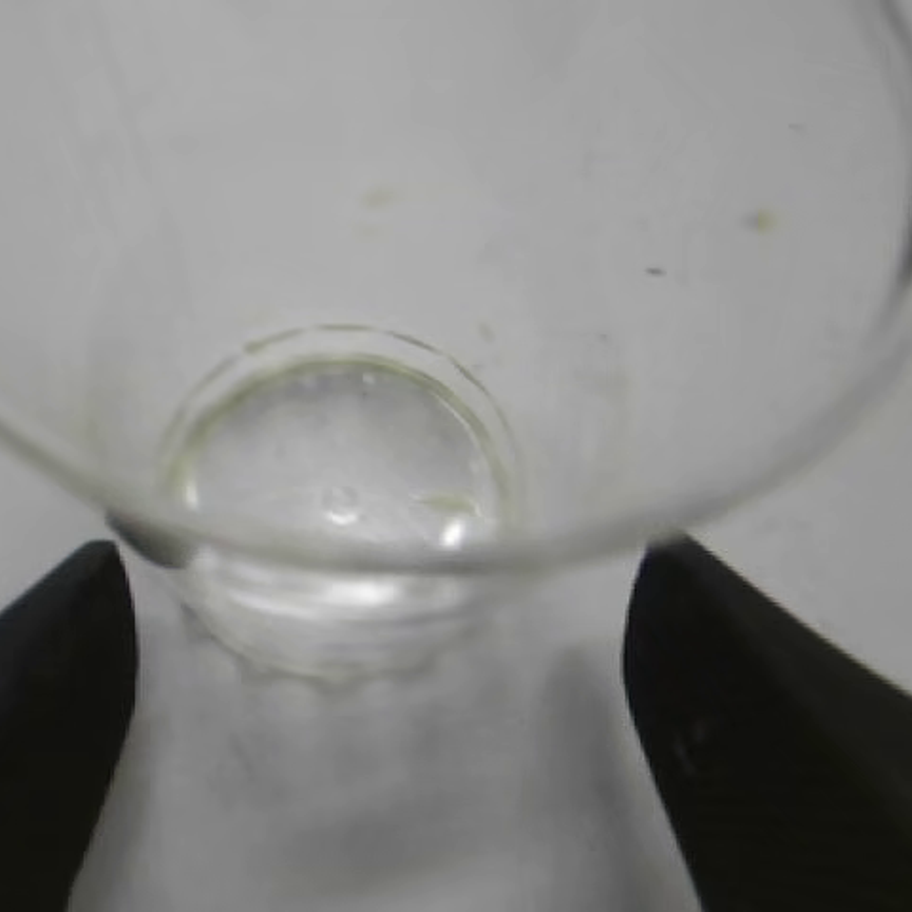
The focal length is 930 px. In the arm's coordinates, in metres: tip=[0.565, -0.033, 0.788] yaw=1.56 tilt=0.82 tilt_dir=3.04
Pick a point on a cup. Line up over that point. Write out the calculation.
Cup: at (356, 456)
Where the gripper would land: (377, 637)
Offset right in the picture: about -0.002 m
Offset up in the picture: about 0.029 m
Picture right, in the arm's axes = (cos(yaw), sin(yaw)) = (cos(1.56), sin(1.56)) = (0.011, 1.000)
Picture up, in the arm's axes = (-sin(yaw), cos(yaw)) = (-1.000, 0.011)
Move = offset right * picture right + offset up * picture up = -0.002 * (0.011, 1.000) + 0.029 * (-1.000, 0.011) = (-0.029, -0.002) m
Target = tip + move = (0.565, -0.033) + (-0.029, -0.002) = (0.536, -0.035) m
Distance to move = sqrt((-0.029)^2 + (-0.002)^2) = 0.029 m
Lined up before moving (within 0.02 m)? 0.029 >= 0.02, so no
